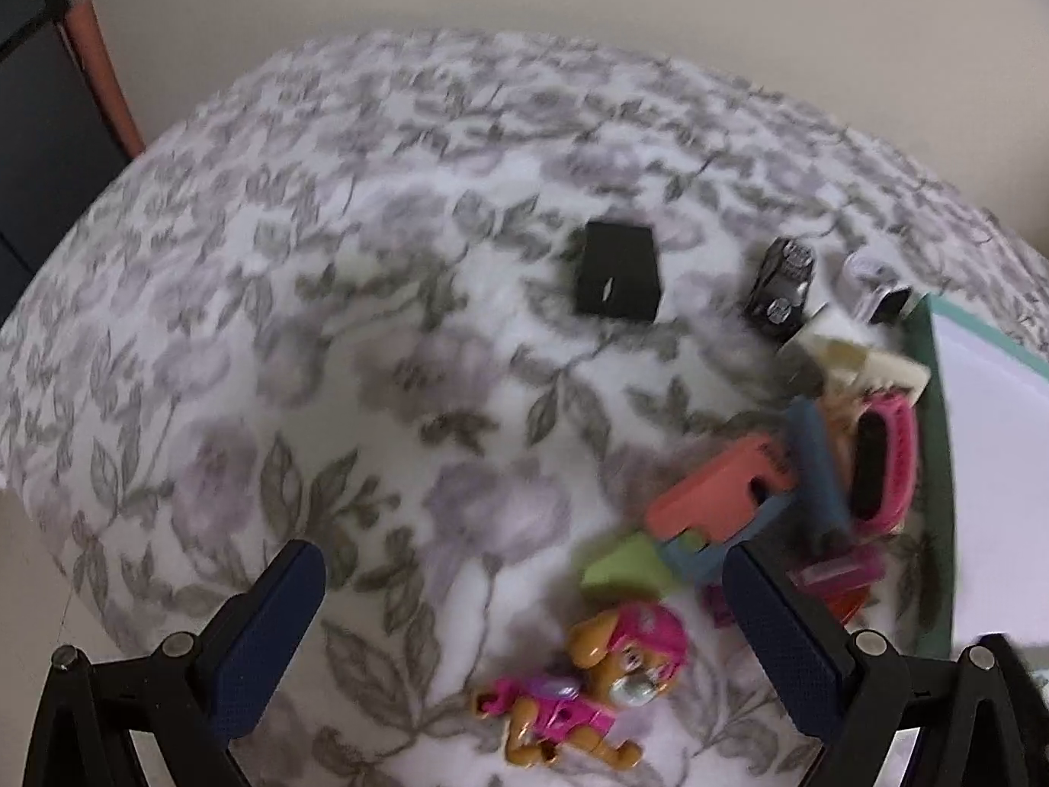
Operator: Where is the toy dog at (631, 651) located with respect to the camera? Answer as x, y, z in millimeters, with axes x right, y down, z forward.
Robot: (37, 81, 141)
Operator: Tell me the x, y and z of the black toy car as seen from the camera, in millimeters, with x right, y down, z forward.
Robot: (138, -58, 223)
